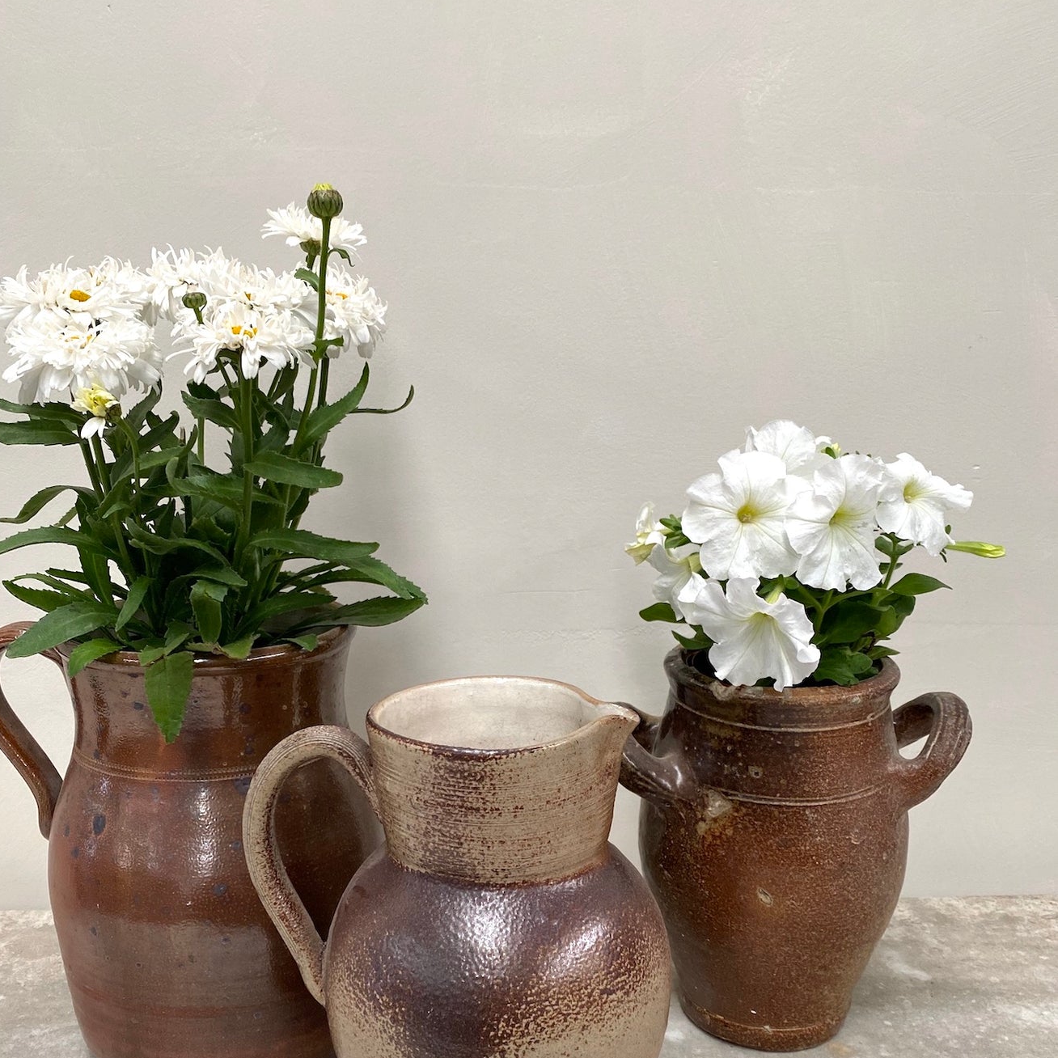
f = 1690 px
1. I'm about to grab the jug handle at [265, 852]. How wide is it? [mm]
~61mm.
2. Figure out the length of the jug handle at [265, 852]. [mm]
~120mm.
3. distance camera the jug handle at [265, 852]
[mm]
~765mm.
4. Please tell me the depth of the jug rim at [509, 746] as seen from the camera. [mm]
~755mm.
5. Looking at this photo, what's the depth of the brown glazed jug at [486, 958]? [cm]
~68.9cm.
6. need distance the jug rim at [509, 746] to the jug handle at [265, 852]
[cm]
~12.1cm.
